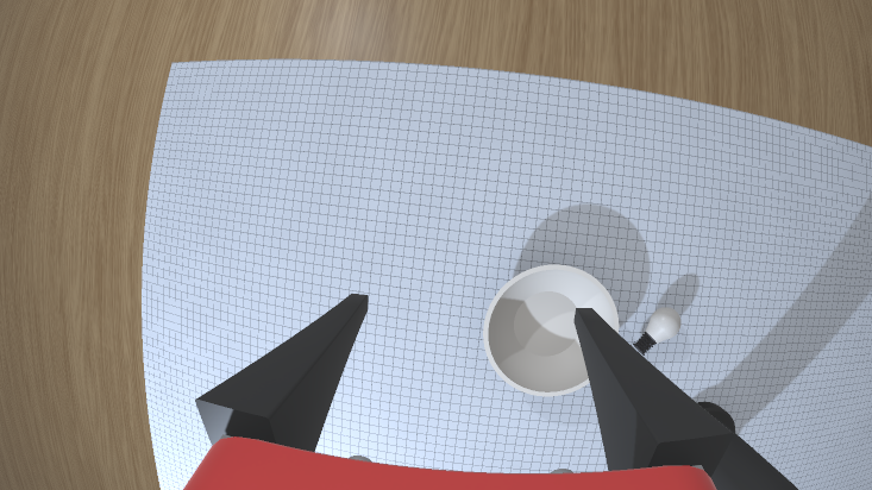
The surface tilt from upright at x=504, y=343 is 44 deg.
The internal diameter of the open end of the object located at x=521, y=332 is 4 in.
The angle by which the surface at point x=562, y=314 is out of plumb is 90 deg.
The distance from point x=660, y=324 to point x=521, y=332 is 5 in.
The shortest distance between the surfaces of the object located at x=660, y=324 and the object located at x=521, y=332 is 1 in.
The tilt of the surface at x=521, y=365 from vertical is 43 deg.
